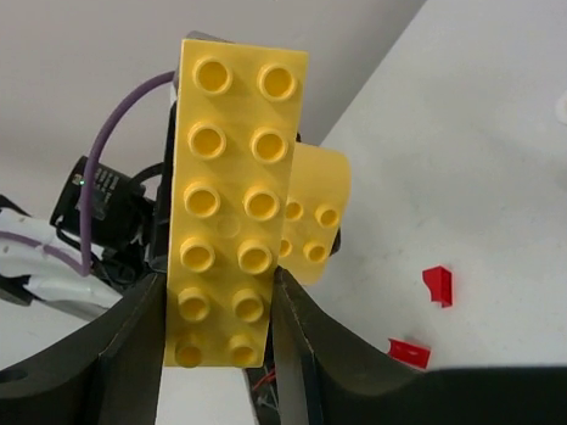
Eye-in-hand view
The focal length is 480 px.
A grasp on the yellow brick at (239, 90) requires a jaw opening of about three centimetres.
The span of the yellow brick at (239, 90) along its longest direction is nine centimetres.
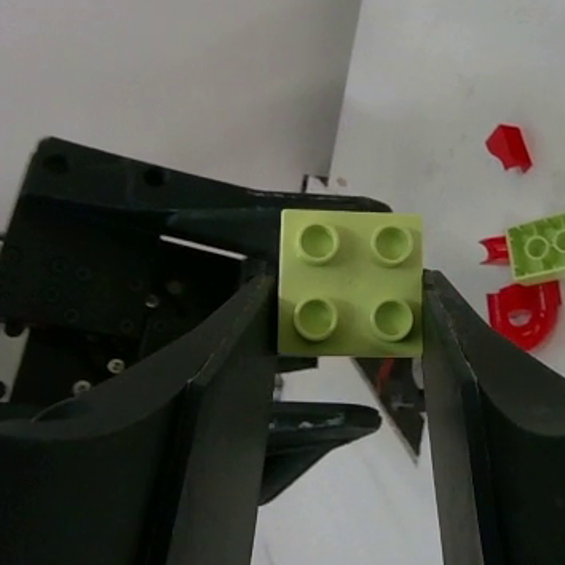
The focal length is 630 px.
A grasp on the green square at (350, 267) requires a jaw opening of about three centimetres.
